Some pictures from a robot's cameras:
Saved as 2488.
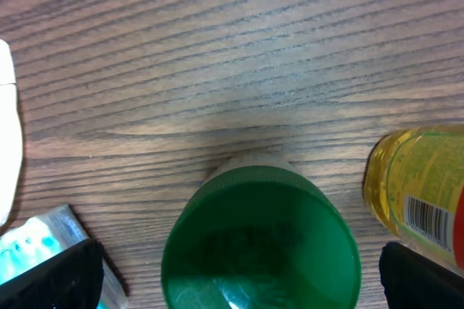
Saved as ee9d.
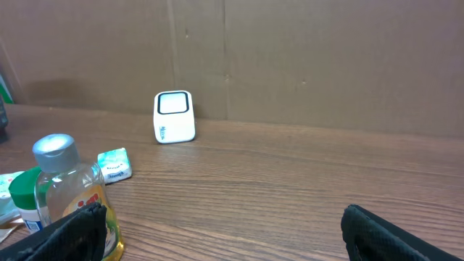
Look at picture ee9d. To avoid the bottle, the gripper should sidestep right.
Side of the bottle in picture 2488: right.
